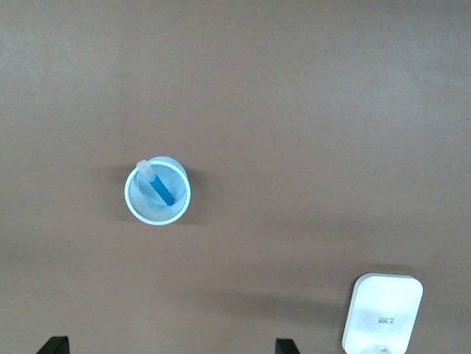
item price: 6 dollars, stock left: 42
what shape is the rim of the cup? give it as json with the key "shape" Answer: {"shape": "round"}
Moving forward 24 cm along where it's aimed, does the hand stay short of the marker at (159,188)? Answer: Yes
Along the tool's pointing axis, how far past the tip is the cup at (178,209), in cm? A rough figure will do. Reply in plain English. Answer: Along the tool axis, the cup at (178,209) sits beyond the tool tip by 35 cm.
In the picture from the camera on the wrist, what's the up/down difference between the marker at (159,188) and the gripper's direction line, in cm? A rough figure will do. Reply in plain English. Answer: On the wrist cam picture, the marker at (159,188) is away from where the fingers aim, vertically, by 6 cm up.
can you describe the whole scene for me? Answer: it's a view looking down on a plain brownish surface with a light blue cup that has a blue and clear pen-like item in it. a flat white object with rounded corners sits near the bottom right. two dark gripper tips poke in along the bottom edge.
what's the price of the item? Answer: 6 dollars
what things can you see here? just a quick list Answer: a cup, a blue and clear pen-like item, a white flat device, dark gripper tips
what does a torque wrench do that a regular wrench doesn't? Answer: it lets you tighten a bolt to a specific amount of torque.
